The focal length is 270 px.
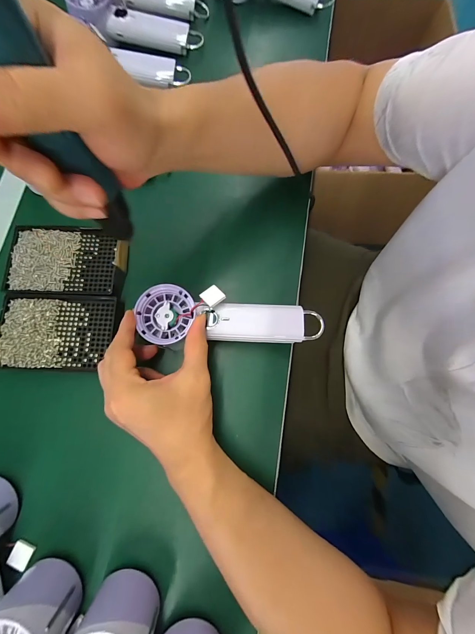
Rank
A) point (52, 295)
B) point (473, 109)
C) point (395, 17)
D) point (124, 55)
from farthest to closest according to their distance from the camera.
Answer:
point (395, 17)
point (124, 55)
point (52, 295)
point (473, 109)

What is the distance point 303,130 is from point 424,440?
1.130ft

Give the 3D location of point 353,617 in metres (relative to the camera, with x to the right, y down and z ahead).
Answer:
(0.092, 0.243, 0.223)

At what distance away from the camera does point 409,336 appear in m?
0.339

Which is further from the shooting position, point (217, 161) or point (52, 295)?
point (52, 295)

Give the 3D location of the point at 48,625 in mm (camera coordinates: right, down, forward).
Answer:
(-156, 253, 211)

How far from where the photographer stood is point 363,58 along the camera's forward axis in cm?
97.1

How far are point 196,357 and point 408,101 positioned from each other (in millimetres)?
284

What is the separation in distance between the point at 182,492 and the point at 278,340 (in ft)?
0.548

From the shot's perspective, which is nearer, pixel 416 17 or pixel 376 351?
pixel 376 351

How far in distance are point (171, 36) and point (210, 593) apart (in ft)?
2.424

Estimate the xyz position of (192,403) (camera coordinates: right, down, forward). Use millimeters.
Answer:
(-39, 74, 226)

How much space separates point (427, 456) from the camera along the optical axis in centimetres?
27.1

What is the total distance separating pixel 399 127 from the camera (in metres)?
0.251

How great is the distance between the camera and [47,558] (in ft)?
0.840

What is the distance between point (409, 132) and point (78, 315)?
38.1 cm

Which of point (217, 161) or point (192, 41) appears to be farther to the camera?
point (192, 41)

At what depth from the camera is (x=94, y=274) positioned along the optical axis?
12.61 inches

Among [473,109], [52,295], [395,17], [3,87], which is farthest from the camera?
[395,17]

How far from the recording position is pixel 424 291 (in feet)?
1.039

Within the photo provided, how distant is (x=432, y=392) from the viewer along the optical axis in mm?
298

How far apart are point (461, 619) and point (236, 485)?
0.569 ft

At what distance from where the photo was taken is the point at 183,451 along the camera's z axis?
0.220 m
